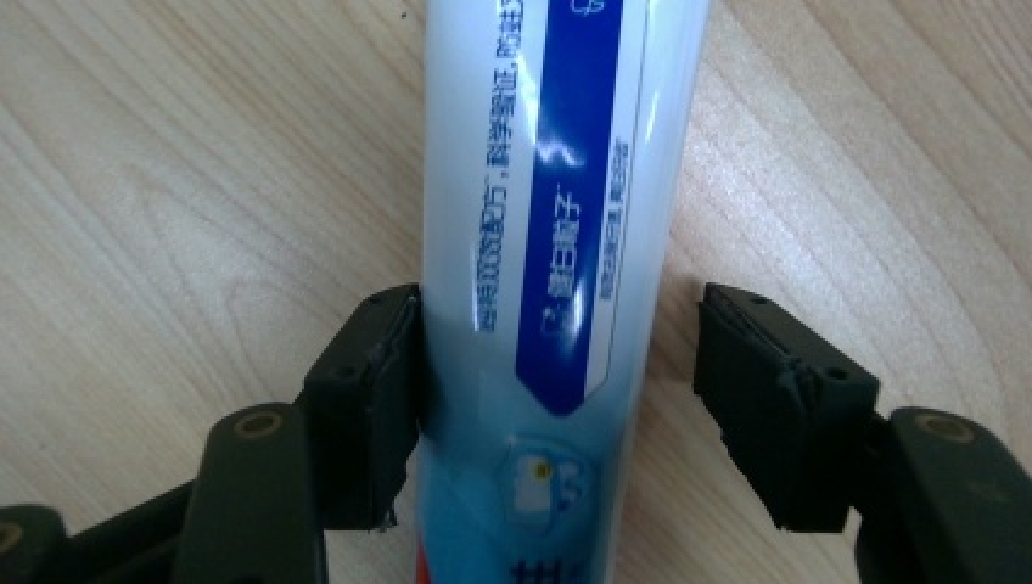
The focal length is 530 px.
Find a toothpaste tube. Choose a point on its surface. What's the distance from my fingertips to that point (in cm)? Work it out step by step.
Where the fingertips would meet: at (557, 322), depth ≈ 11.2 cm
Toothpaste tube: at (561, 76), depth ≈ 6.4 cm
Forward = object depth - fingertip depth = 6.4 - 11.2 = -4.8 cm
Right of the fingertips ≈ -0.3 cm
Down from the fingertips ≈ -3.3 cm
Straight-line distance = √(forward² + right² + down²) = √((-4.8)² + (-0.3)² + (-3.3)²) = 5.8 cm
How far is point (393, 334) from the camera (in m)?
0.076
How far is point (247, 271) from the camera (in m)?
0.115
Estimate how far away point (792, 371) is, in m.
0.070
